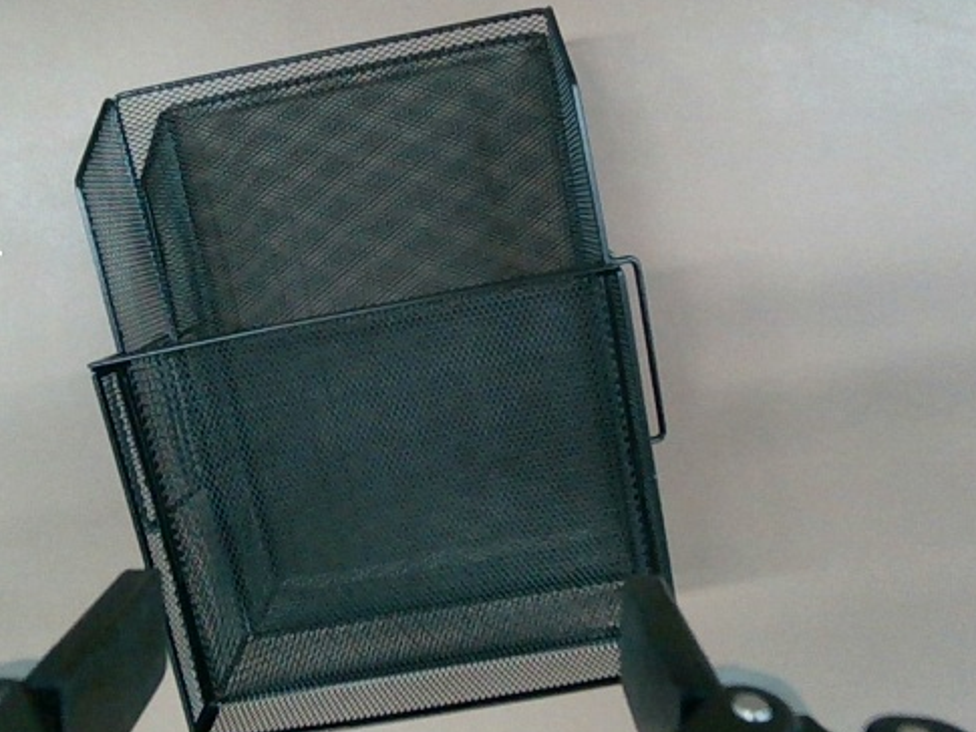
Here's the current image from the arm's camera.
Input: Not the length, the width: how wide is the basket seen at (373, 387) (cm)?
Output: 25.2 cm
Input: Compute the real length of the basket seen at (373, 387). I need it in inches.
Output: 14.7 in
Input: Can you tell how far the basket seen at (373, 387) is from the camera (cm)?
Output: 50.6 cm
